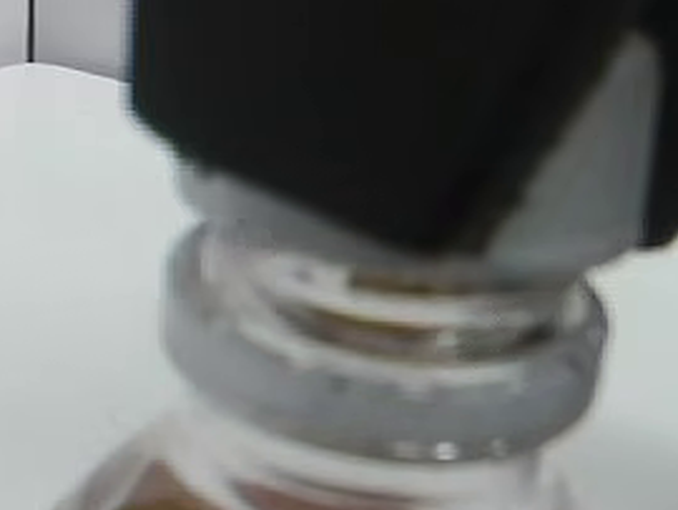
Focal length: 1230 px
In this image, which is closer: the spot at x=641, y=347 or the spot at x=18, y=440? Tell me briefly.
Closer: the spot at x=18, y=440
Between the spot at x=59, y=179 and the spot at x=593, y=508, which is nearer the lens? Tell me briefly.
The spot at x=593, y=508 is closer.
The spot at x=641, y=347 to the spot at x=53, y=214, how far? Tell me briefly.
Just about 23.9 cm.
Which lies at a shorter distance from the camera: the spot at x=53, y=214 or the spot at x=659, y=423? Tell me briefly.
Should be the spot at x=659, y=423.
